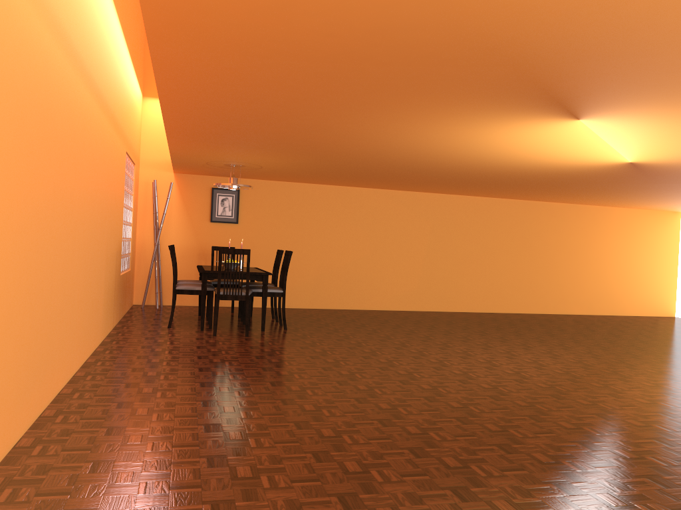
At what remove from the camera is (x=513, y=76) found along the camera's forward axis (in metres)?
2.83

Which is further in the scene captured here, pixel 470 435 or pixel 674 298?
pixel 674 298

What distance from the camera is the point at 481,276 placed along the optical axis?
8.75m

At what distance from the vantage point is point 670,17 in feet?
6.77

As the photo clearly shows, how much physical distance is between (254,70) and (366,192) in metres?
5.39

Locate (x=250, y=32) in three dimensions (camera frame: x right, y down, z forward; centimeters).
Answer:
(-37, -91, 241)

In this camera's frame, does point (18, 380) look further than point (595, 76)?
No

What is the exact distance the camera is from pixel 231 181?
6.47 metres

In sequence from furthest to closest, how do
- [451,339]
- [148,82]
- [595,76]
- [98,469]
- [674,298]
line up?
1. [674,298]
2. [148,82]
3. [451,339]
4. [595,76]
5. [98,469]

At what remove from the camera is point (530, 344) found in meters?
5.74

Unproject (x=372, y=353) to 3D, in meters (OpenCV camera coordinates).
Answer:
(0.26, 0.81, 4.83)

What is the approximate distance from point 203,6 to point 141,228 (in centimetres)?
576

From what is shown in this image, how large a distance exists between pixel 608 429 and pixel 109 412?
247 cm

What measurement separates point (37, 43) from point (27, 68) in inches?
7.5

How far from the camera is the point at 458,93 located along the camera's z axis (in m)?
3.18

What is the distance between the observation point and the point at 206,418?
2831 millimetres

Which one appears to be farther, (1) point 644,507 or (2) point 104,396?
(2) point 104,396

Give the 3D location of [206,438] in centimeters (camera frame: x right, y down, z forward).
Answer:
(-58, 79, 254)

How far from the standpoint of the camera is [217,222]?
7740 millimetres

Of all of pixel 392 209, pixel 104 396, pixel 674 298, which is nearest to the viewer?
pixel 104 396

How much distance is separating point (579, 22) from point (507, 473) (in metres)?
1.73

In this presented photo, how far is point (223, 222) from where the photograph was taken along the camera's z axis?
25.5 feet

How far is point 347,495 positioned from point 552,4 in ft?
5.97
